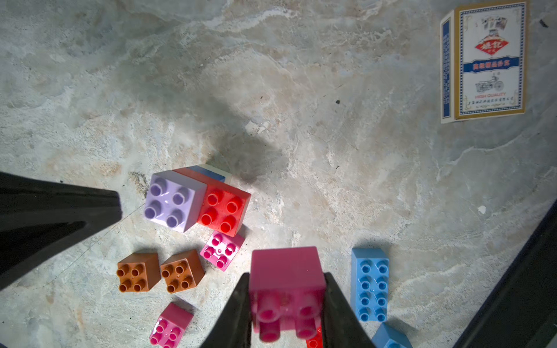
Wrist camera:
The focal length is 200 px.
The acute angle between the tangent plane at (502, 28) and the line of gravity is 85°.
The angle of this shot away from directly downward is 10°.
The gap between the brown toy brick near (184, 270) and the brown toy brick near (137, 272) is 0.7 inches.
